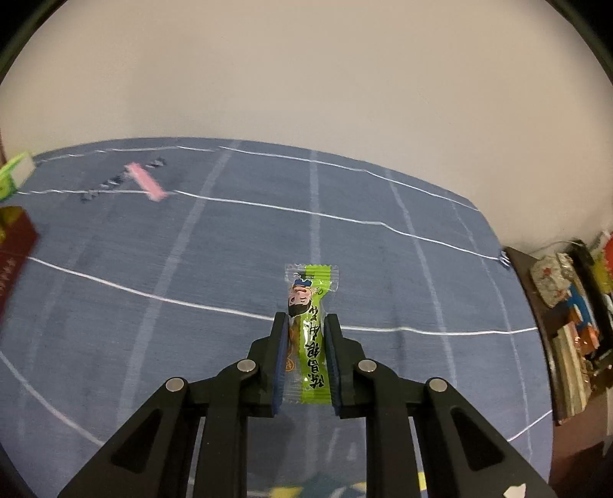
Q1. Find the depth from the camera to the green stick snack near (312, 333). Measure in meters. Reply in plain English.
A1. Along the camera's viewing axis, the green stick snack near (312, 333) is 0.112 meters out.

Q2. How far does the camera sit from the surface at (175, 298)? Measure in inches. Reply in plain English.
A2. The z-distance from the camera to the surface at (175, 298) is 6.4 inches.

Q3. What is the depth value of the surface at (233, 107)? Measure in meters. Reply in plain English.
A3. Along the camera's viewing axis, the surface at (233, 107) is 0.303 meters out.

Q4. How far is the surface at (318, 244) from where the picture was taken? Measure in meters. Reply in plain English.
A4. Along the camera's viewing axis, the surface at (318, 244) is 0.225 meters out.

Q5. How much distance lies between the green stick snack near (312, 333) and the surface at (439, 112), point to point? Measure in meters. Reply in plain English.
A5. The surface at (439, 112) lies at a distance from the green stick snack near (312, 333) of about 0.387 meters.

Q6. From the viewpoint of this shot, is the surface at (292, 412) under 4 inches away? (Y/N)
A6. N

